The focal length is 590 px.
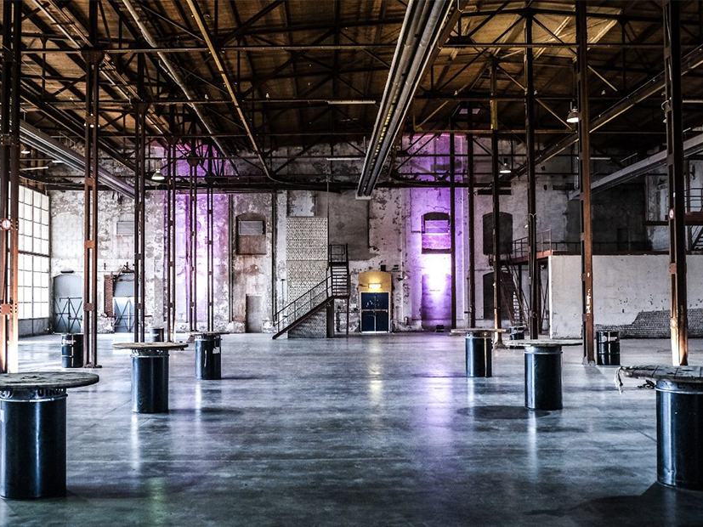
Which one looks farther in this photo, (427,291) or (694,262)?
(427,291)

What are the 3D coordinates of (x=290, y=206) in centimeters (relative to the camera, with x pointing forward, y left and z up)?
(2905, 302, 282)

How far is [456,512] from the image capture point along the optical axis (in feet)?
13.7

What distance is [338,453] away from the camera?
5.85 meters

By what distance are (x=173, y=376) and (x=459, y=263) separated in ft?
61.8

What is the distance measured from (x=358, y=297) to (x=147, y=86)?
13947 mm

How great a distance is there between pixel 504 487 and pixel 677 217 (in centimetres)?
779

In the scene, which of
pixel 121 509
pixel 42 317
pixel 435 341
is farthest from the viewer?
pixel 42 317

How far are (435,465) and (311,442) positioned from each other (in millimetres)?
1506

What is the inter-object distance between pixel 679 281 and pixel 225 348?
45.4 feet

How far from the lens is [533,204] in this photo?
54.1 ft

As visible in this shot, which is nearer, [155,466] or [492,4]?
[155,466]

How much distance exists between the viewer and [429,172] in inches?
1106

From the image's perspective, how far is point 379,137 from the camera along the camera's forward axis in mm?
16896

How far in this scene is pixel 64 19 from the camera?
14532 millimetres

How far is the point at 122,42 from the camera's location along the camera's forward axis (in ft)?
52.2

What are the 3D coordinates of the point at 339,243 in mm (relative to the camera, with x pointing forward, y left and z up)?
(28963, 592, 977)

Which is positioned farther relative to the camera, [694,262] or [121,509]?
[694,262]

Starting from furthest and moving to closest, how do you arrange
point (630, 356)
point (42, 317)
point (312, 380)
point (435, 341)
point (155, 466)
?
point (42, 317) → point (435, 341) → point (630, 356) → point (312, 380) → point (155, 466)

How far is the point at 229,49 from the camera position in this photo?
12.7m

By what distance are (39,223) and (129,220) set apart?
417 centimetres

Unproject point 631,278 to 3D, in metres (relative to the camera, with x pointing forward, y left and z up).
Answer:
(22.93, -10.71, -0.57)

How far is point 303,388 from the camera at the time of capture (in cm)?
1045
